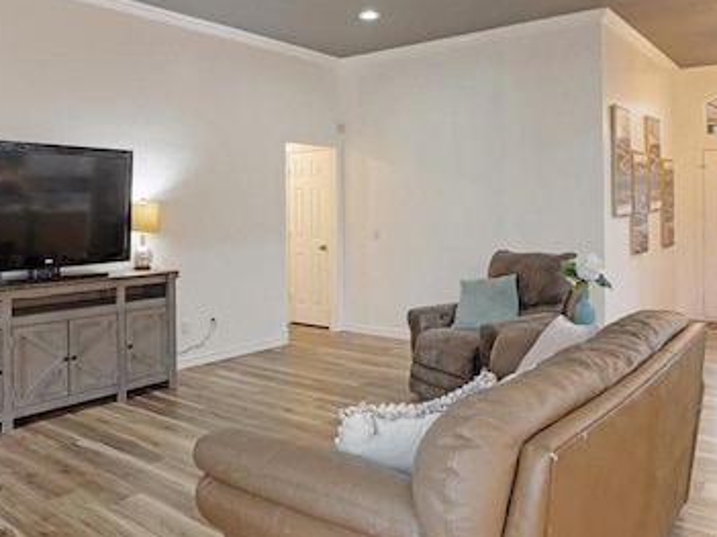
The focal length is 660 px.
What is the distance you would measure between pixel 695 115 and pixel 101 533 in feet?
26.2

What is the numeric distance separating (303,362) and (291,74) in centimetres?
294

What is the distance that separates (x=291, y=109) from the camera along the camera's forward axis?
6.69m

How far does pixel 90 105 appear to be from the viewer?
4.82 metres

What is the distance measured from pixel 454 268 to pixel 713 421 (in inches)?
109

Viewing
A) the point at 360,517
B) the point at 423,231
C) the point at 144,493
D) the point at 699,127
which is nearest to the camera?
the point at 360,517

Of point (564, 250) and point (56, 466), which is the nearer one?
point (56, 466)

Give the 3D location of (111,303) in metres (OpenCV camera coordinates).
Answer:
(-1.78, 0.25, 4.63)

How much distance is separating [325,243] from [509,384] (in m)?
6.05

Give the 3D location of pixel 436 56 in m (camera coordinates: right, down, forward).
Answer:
(0.77, -2.14, 6.58)

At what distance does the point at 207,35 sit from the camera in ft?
18.7

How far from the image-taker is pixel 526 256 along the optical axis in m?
5.05

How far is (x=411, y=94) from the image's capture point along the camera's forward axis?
268 inches

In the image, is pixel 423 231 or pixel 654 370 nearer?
pixel 654 370

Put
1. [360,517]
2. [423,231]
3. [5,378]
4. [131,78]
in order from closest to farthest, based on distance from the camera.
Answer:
[360,517] < [5,378] < [131,78] < [423,231]

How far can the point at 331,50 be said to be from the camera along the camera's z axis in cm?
681

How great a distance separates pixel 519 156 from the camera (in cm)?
617

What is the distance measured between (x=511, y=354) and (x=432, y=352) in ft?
4.14

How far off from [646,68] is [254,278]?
15.1 ft

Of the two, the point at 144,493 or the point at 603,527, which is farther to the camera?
the point at 144,493

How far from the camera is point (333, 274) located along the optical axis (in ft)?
24.5

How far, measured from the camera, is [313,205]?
7.72 metres

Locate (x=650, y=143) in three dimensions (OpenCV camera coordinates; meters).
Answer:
(3.03, -1.31, 7.07)
